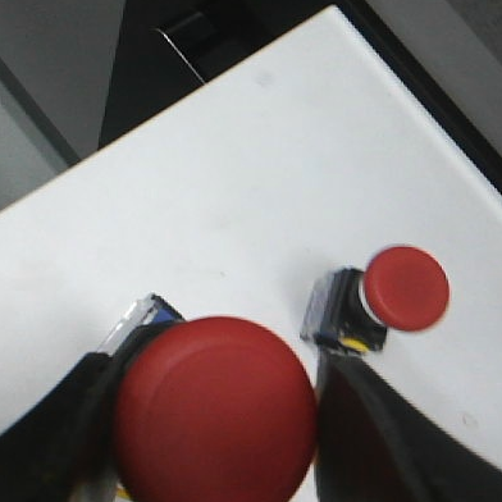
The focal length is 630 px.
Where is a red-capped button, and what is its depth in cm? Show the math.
Pixel: (215, 409)
Opposite edges: (114, 427), (315, 427)
Size in pixels = 315 - 114 = 201 px
True size ≈ 3.7 cm
Distance = focal length * true size / size in pixels = 630 * 3.7 / 201 = 11.6 cm
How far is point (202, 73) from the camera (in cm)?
49.8
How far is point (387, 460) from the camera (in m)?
0.086
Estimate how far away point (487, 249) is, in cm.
36.1
